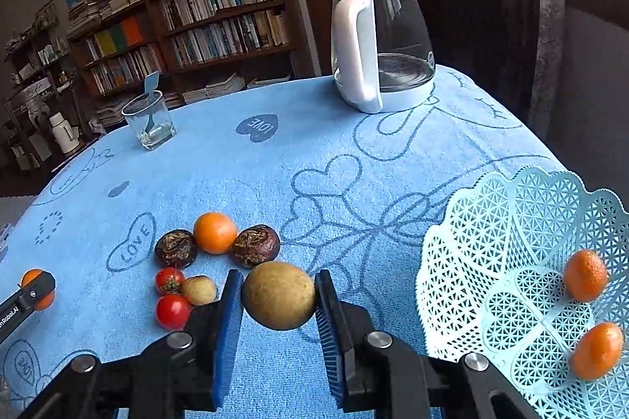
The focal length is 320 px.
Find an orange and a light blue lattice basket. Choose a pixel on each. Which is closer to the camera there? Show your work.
Orange: pixel (214, 231), depth ~ 26.9 cm
Light blue lattice basket: pixel (490, 287), depth ~ 19.0 cm
Compare the depths: 19.0 < 26.9
Answer: light blue lattice basket
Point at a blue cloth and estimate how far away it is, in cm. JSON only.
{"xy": [351, 188], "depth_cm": 30.1}
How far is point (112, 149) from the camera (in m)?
0.524
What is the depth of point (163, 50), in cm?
173.9
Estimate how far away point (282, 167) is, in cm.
35.3
